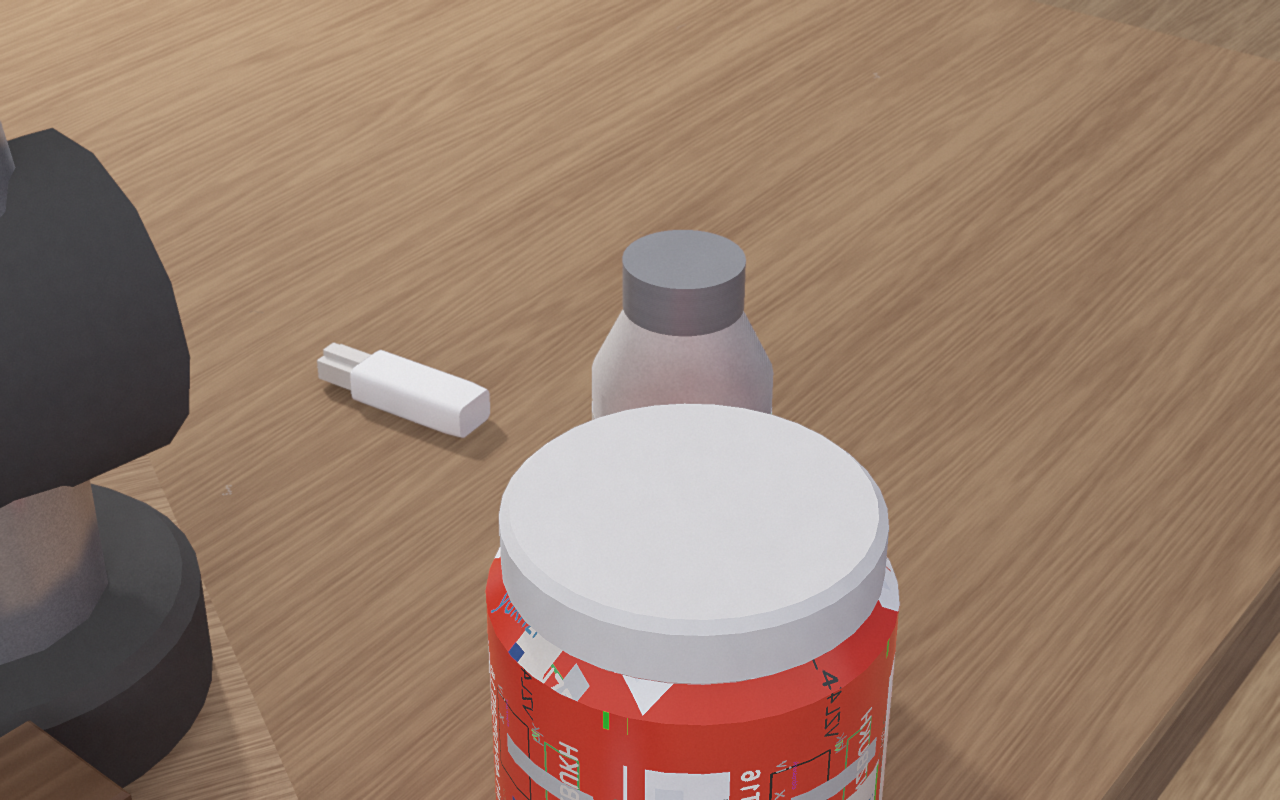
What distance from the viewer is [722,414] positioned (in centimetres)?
41.4

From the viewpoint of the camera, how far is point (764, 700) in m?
0.37

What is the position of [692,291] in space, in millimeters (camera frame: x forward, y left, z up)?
(478, -12, 26)

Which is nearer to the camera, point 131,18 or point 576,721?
point 576,721

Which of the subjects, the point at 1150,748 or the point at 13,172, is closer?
the point at 13,172

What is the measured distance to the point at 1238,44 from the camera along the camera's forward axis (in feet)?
9.30

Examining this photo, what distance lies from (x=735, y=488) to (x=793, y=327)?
0.919 ft

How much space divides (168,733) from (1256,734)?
1315mm

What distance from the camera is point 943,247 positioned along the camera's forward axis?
0.71 meters

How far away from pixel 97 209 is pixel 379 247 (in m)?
0.27

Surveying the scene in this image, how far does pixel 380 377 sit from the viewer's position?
0.62 metres

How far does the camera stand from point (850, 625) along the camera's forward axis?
0.37 m

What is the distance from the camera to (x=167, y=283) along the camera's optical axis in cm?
44.8

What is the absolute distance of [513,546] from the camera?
0.38 metres

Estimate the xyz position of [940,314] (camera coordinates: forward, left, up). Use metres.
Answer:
(0.674, -0.100, 0.029)

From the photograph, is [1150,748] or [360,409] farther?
[360,409]

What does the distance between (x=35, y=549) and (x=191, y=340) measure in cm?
20.7

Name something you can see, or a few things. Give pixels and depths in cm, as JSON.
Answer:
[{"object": "plug", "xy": [407, 389], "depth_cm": 61.3}]
